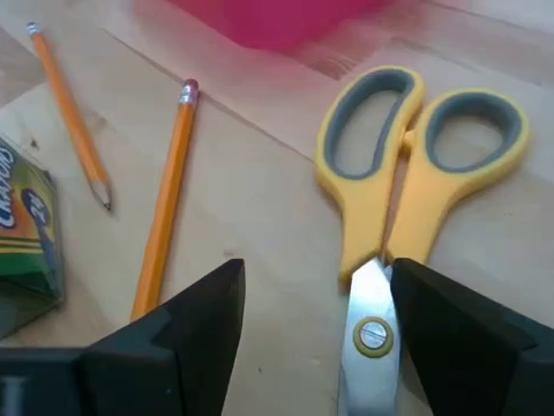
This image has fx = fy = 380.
[request] Of pixel x=77, y=294 and pixel x=503, y=314, which is a longer way from the camera?
[reply] pixel x=77, y=294
[request] Of pixel x=164, y=244 and pixel x=351, y=47, which is a longer way from the camera?
[reply] pixel x=351, y=47
[request] Of pixel x=12, y=221 and pixel x=341, y=142, which is a longer way from the camera?
[reply] pixel x=341, y=142
[request] Depth reading at pixel x=143, y=97? [cm]
[reply] about 20.7cm
[request] What's the straight distance from pixel x=77, y=294 over to pixel x=164, y=244? [cm]
[reply] about 4.0cm
[request] dist pixel x=341, y=142 to pixel x=503, y=314? [cm]
[reply] about 10.5cm
